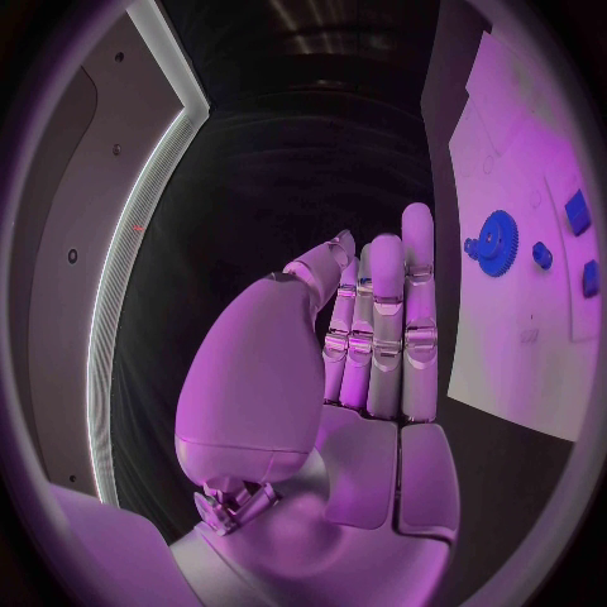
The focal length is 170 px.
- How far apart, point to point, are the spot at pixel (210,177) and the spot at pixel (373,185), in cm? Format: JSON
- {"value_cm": 84.4}
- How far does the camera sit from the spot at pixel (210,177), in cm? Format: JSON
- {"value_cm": 77.7}
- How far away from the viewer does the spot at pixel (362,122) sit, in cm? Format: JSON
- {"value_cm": 63.4}
